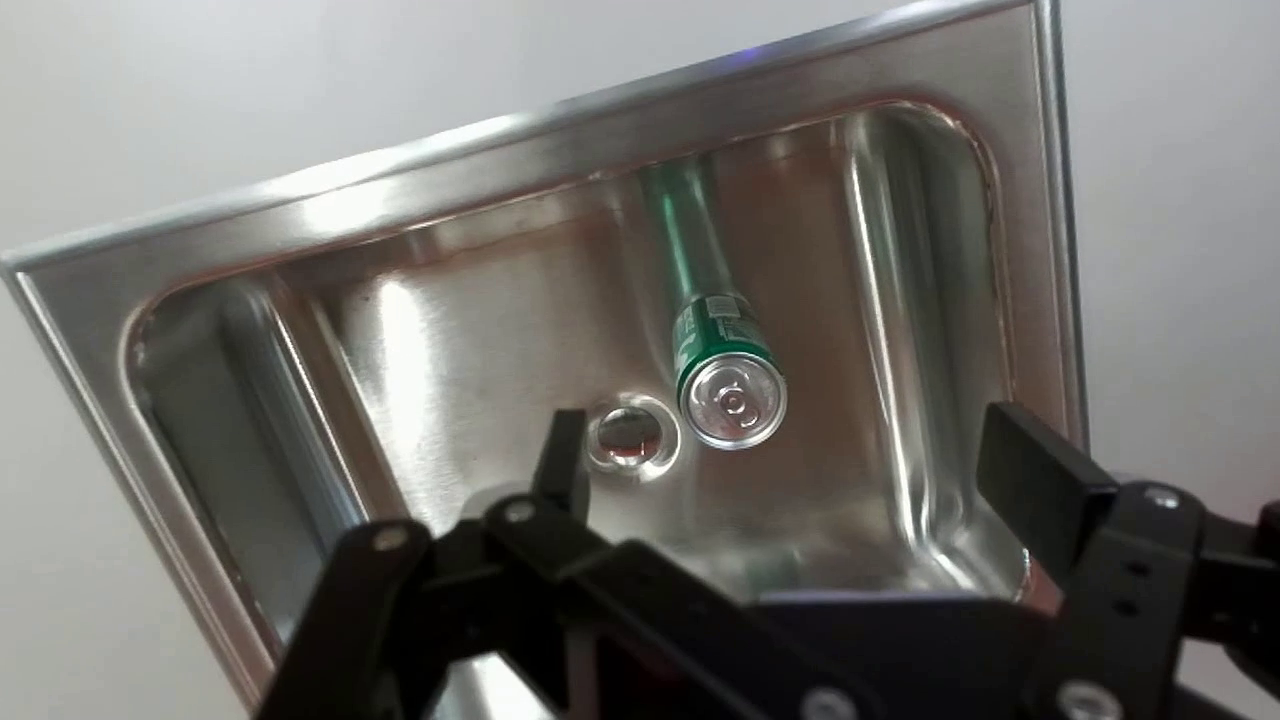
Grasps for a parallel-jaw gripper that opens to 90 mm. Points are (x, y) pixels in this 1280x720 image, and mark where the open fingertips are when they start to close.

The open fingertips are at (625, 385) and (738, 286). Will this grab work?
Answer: No

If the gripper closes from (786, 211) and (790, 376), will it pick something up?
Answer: No

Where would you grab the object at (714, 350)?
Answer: [[660, 371], [803, 378]]

